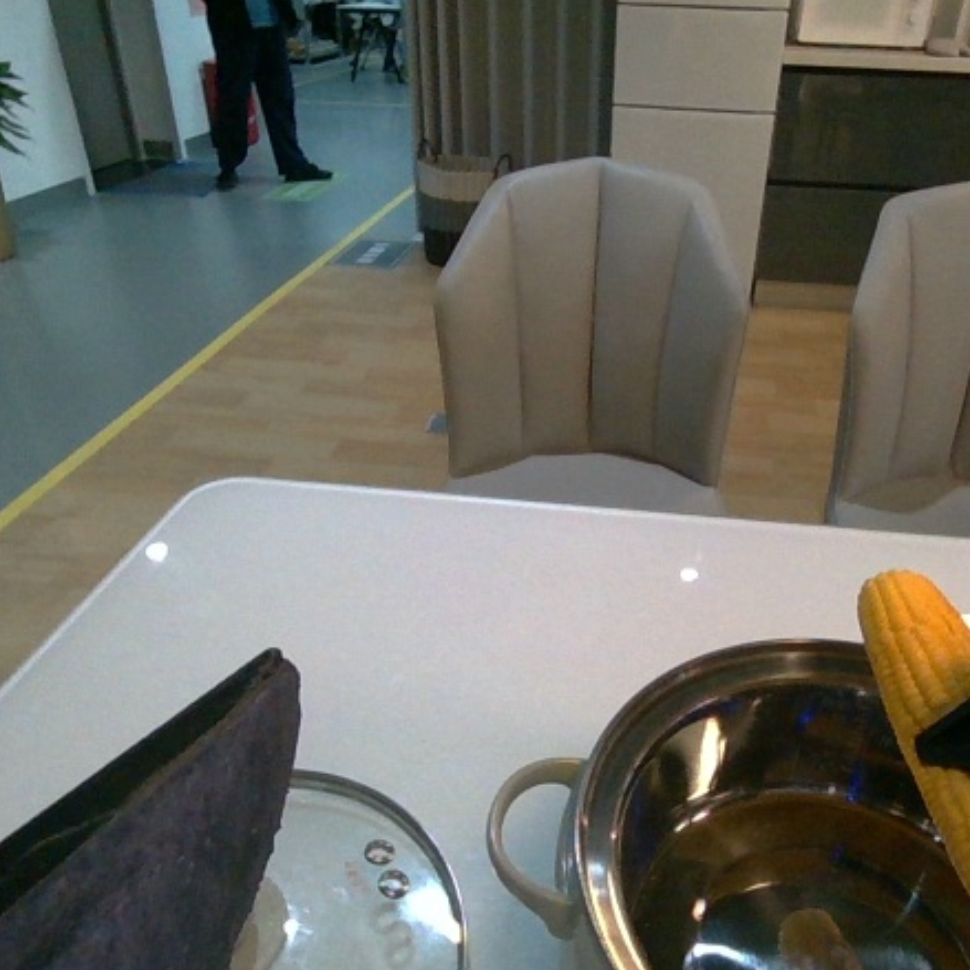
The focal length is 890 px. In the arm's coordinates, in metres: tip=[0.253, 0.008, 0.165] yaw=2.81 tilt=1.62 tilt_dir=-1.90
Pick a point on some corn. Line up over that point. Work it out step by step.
Corn: at (926, 659)
Spot straight below the gripper: below the picture
Gap right in the picture ~ 0.125 m
Gap up in the picture ~ 0.186 m
Picture right, in the arm's axes = (cos(yaw), sin(yaw)) = (cos(2.81), sin(2.81)) = (-0.946, 0.326)
Picture up, in the arm's axes = (-sin(yaw), cos(yaw)) = (-0.326, -0.946)
Move = gap right * picture right + gap up * picture up = 0.125 * (-0.946, 0.326) + 0.186 * (-0.326, -0.946) = (-0.179, -0.135) m
Goal = tip + move = (0.253, 0.008) + (-0.179, -0.135) = (0.074, -0.127) m
Length of the move = sqrt((-0.179)**2 + (-0.135)**2) = 0.224 m
Lined up to begin with (within 0.02 m)? 0.224 >= 0.02, so no
